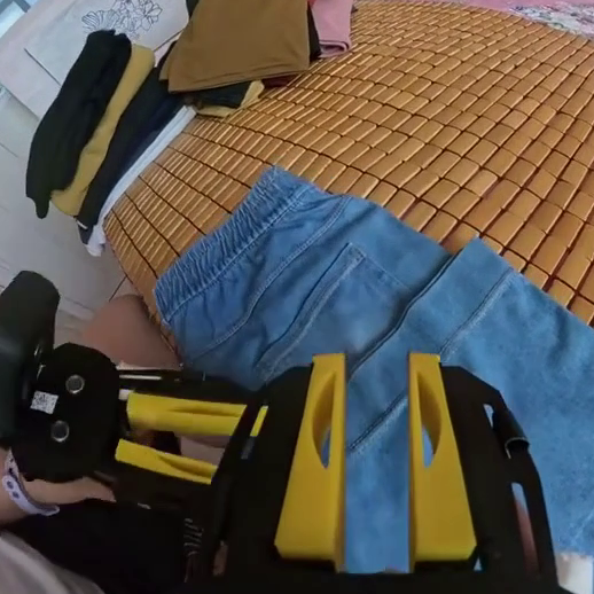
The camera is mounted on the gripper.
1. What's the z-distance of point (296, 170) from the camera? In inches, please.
13.9 in
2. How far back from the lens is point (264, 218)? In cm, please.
29.7 cm
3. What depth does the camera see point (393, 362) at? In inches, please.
8.0 in
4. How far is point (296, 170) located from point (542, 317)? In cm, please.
28.8 cm
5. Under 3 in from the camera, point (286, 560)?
yes
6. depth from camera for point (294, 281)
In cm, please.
26.2 cm
